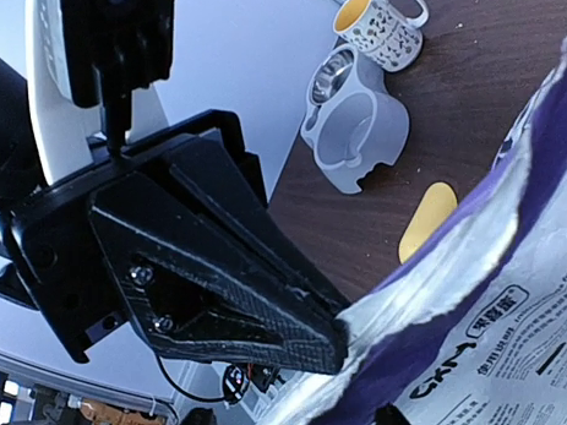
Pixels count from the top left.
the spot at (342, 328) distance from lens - 9 centimeters
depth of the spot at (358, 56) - 64 centimeters
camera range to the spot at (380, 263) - 50 centimeters
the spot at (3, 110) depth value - 15 centimeters
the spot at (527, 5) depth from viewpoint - 43 centimeters
